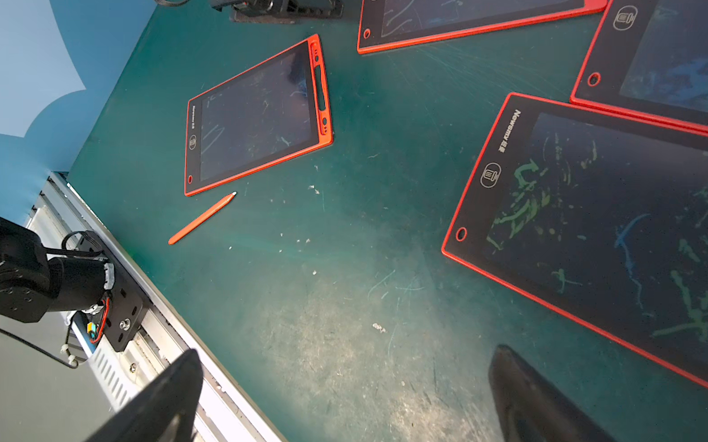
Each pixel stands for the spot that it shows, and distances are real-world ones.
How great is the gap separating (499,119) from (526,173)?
0.05m

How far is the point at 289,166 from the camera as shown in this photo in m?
0.34

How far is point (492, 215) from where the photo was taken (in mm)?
256

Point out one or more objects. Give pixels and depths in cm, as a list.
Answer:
- red-framed writing tablet [255,123]: 37.7 cm
- red stylus [202,218]: 37.7 cm

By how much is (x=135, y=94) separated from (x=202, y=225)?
312 millimetres

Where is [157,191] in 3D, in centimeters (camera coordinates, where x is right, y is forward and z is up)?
(-28.8, 42.4, 4.1)

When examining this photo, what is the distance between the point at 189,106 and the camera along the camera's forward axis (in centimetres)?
43.5

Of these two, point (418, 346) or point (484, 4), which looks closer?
point (418, 346)

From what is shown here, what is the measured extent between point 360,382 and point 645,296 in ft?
0.70

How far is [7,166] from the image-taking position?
50.1 centimetres

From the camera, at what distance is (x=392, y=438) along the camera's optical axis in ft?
0.83

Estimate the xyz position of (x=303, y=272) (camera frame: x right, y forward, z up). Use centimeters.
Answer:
(-5.2, 31.0, -4.8)

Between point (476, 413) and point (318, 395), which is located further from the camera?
point (318, 395)

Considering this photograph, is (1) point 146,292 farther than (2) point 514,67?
Yes

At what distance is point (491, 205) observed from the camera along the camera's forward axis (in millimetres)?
257

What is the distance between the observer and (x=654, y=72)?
23.3 centimetres

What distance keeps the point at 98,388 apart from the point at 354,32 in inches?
20.81

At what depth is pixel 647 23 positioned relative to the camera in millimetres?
240
